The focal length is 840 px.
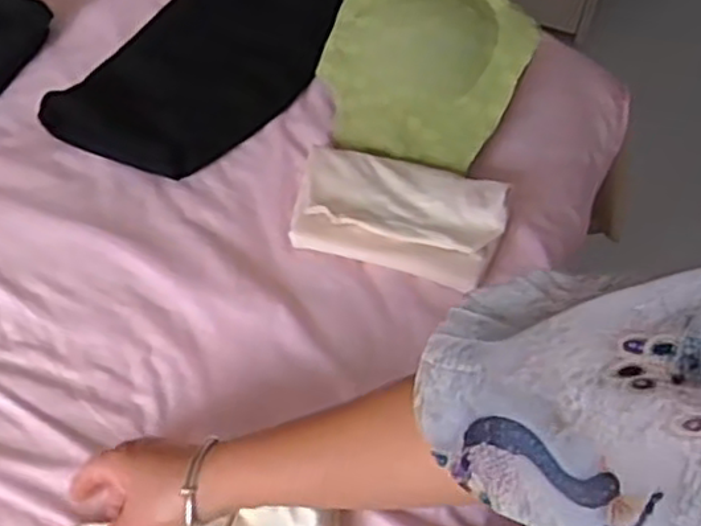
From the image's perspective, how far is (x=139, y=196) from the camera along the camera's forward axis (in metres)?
0.751

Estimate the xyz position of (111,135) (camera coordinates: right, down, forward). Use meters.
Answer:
(-0.219, -0.117, 0.763)

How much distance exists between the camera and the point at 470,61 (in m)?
0.770

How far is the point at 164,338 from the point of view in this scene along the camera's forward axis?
0.676 metres

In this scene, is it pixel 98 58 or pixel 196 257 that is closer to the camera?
pixel 196 257

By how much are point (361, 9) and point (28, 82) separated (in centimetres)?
33.8

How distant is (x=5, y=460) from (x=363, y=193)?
0.357m

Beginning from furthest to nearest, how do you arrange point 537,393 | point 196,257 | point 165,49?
point 165,49, point 196,257, point 537,393

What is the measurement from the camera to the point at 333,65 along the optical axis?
0.789 meters

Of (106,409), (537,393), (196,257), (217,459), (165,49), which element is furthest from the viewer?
(165,49)

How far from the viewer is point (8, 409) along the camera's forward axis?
0.634 meters

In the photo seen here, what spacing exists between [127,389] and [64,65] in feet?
1.175

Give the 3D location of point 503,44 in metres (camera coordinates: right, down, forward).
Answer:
(0.140, -0.201, 0.772)

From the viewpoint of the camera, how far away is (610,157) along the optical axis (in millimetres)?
869

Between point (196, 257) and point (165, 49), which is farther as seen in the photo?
point (165, 49)

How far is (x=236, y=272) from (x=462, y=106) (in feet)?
0.847

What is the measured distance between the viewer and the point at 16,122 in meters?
0.795

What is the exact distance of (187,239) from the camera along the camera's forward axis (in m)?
0.726

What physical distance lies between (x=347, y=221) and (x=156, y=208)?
17.4 centimetres

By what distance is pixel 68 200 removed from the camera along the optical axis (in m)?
0.736

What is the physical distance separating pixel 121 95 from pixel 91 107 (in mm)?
34

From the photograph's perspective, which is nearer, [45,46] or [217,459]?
[217,459]

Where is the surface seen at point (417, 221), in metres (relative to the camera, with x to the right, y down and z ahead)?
(0.057, -0.035, 0.712)
